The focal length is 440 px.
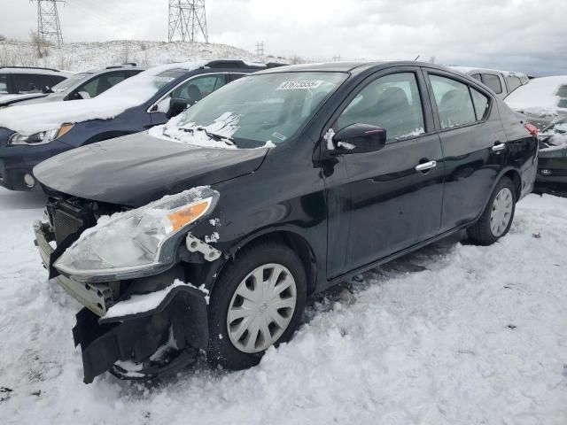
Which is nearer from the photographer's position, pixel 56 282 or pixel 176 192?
pixel 176 192

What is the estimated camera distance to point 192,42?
125 ft

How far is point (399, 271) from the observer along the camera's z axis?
12.1 ft

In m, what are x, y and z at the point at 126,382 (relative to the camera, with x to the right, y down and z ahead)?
(-0.82, 0.89, 2.30)

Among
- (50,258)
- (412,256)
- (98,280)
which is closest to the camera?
(98,280)

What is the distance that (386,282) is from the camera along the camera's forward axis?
11.3 feet

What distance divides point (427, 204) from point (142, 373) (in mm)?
2247

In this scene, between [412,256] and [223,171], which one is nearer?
[223,171]

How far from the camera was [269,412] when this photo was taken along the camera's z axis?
2.10m

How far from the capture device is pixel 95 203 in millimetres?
2254

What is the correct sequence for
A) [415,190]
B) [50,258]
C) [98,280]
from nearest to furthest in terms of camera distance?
[98,280] → [50,258] → [415,190]

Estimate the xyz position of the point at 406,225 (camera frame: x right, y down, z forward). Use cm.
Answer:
(87, 9, 314)

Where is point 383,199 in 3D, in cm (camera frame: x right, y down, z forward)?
(65, -8, 289)

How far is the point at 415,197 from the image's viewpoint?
3.13 m

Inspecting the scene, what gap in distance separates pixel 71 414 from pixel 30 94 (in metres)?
8.85

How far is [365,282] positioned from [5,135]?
413 centimetres

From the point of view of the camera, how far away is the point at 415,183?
3109 mm

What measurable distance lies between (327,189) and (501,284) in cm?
184

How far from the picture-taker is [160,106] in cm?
572

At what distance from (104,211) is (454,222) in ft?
8.98

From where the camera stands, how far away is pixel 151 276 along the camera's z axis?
6.61ft

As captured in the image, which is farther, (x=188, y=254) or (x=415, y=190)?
(x=415, y=190)

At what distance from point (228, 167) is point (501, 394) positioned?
5.91ft
